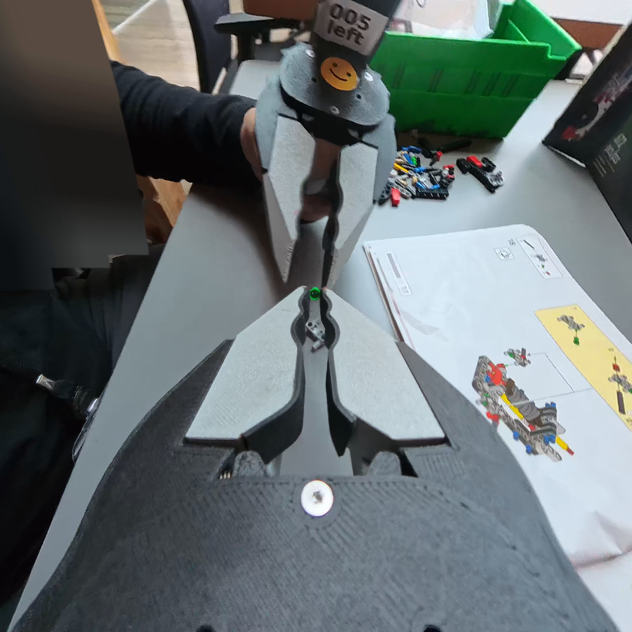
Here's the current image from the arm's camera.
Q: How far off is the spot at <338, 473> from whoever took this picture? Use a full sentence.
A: In this image, the depth of the spot at <338, 473> is roughly 175 mm.
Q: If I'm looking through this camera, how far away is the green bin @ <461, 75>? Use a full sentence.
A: The distance from the camera to the green bin @ <461, 75> is 321 mm.
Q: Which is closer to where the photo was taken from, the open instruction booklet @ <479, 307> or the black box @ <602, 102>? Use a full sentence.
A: When the open instruction booklet @ <479, 307> and the black box @ <602, 102> are compared by distance to the camera, the closer is the open instruction booklet.
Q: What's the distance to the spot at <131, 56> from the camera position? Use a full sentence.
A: From the viewpoint of this photo, the spot at <131, 56> is 2142 mm away.
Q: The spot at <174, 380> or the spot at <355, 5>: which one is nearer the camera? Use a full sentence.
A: Checking the spot at <174, 380> against the spot at <355, 5>, the one with less depth is the spot at <355, 5>.
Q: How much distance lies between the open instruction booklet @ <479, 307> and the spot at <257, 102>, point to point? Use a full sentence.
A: As the crow flies, the open instruction booklet @ <479, 307> to the spot at <257, 102> is 233 mm.
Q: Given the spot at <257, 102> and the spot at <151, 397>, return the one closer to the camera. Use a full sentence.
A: Measured from the camera, the closer of the spot at <257, 102> and the spot at <151, 397> is the spot at <257, 102>.
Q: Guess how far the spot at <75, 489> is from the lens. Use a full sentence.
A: From the viewpoint of this photo, the spot at <75, 489> is 165 mm away.
